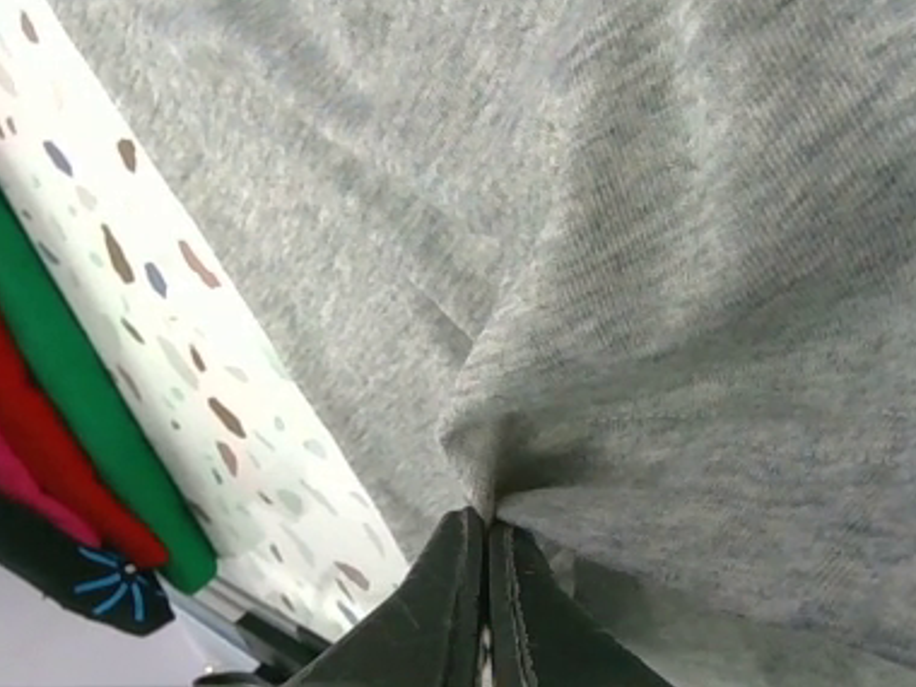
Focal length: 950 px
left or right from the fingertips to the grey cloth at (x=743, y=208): right
